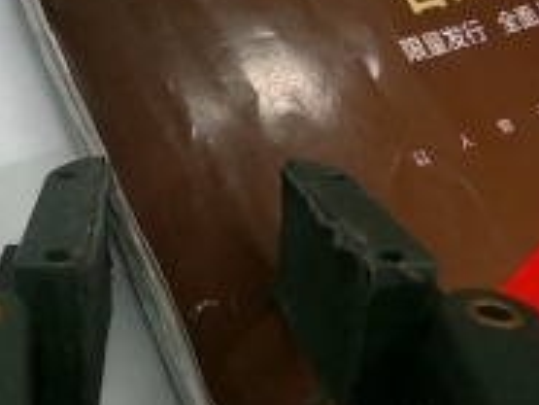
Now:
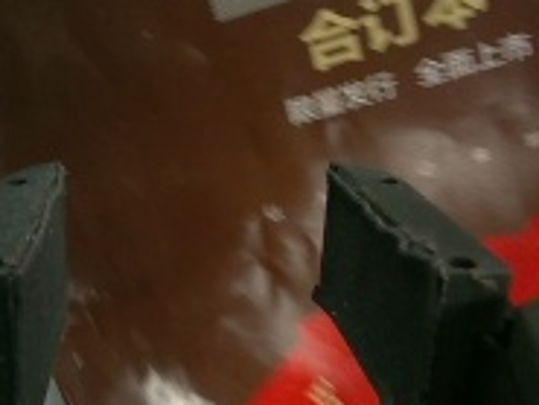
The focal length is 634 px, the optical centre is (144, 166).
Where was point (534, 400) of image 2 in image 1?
on the gripper
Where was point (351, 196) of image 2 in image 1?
on the gripper
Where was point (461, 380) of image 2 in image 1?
on the gripper
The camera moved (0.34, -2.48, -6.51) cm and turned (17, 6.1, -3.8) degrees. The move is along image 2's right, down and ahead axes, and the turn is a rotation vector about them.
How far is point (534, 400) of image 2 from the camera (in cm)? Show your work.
Same point in image 1: it moves with the camera, so can't triangulate
Estimated depth ≈ 6.1 cm
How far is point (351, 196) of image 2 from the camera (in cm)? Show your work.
Same point in image 1: it moves with the camera, so can't triangulate
Estimated depth ≈ 9.3 cm
